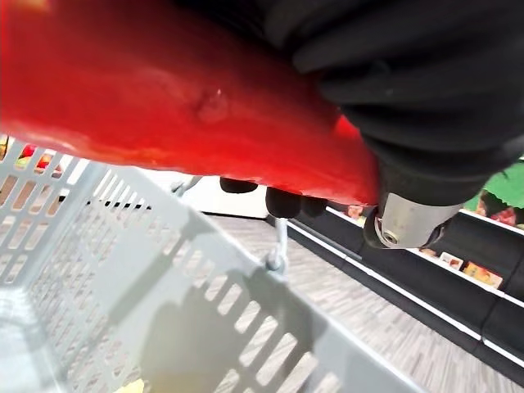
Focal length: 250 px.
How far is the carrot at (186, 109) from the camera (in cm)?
7.0
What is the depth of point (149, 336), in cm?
18.0
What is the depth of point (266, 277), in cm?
14.8
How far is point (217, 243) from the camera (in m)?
0.170
